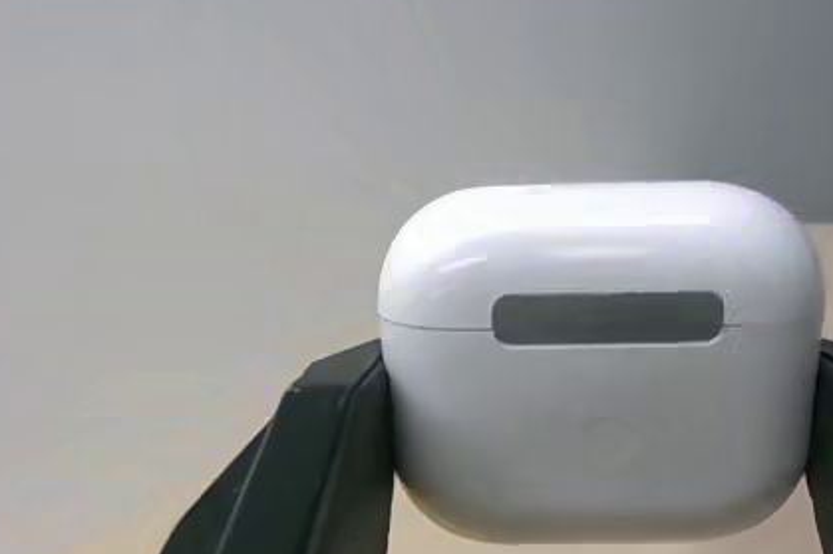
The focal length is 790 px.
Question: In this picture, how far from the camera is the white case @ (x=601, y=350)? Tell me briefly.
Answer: It's 8.3 centimetres away.

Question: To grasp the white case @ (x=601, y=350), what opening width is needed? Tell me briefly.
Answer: The white case @ (x=601, y=350): about 4.7 centimetres.

